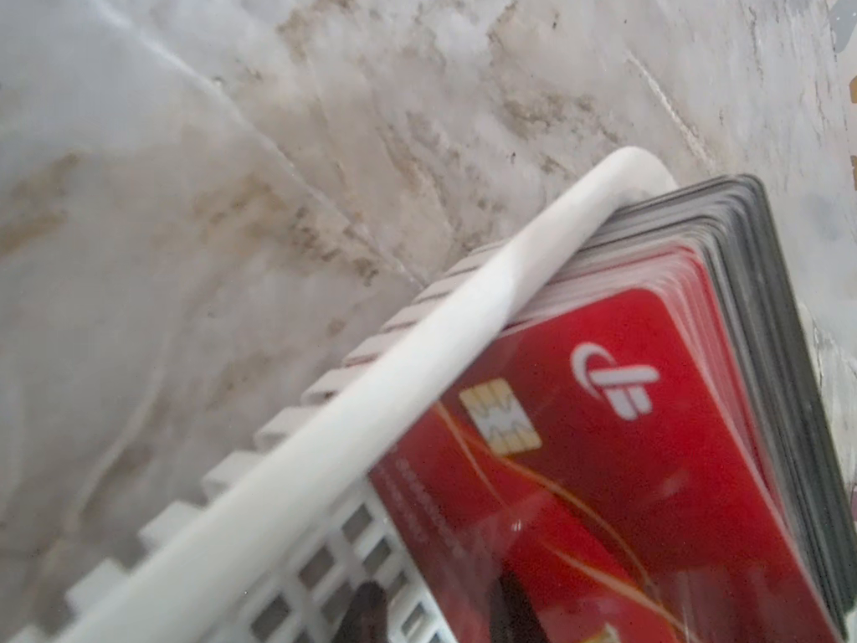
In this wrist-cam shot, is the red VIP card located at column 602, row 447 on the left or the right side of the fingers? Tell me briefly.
From what I can see, right.
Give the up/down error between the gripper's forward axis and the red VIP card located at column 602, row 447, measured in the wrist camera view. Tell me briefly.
Just 37 mm up.
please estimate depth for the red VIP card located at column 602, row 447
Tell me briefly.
Close to 74 mm.
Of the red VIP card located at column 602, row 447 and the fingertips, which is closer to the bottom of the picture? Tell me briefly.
The fingertips are closer to the bottom edge than the red VIP card located at column 602, row 447.
